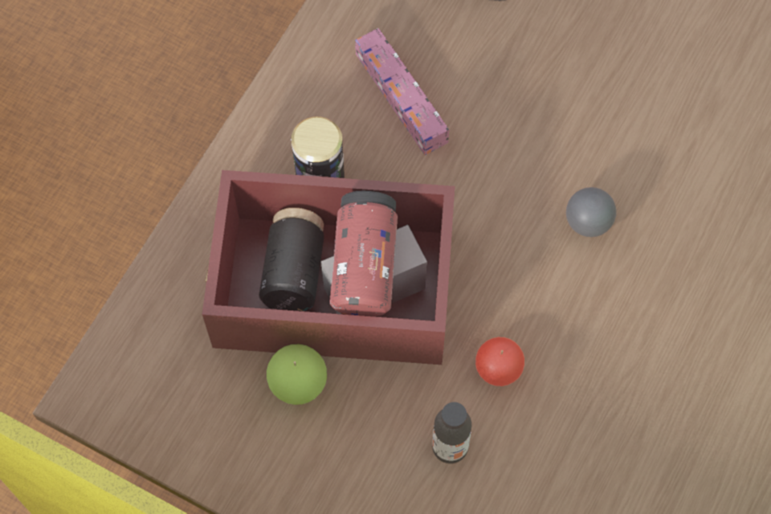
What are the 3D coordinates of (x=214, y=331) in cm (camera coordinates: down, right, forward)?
(9.4, -21.6, 190.9)

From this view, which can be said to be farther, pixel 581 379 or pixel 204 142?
pixel 204 142

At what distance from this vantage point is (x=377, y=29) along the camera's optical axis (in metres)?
2.116

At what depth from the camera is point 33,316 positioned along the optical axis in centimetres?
296.6

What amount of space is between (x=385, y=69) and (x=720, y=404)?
25.21 inches

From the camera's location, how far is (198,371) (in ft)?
6.415

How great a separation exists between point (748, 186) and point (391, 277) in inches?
21.20

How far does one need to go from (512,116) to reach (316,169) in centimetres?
31.2

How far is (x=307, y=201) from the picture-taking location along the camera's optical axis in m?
1.975

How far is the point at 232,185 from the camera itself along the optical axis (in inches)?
76.63

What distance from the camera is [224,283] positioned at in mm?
1942

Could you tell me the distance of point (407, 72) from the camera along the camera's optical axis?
2.088 m

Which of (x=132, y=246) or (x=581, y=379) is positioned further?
(x=132, y=246)

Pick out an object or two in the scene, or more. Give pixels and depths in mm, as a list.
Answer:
- can (318, 148): 1948 mm
- jar (292, 260): 1926 mm

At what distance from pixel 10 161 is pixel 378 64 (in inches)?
49.91

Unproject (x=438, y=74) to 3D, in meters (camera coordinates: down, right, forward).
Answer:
(-0.258, 0.074, 2.132)

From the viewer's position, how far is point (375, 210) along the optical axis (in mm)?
1864
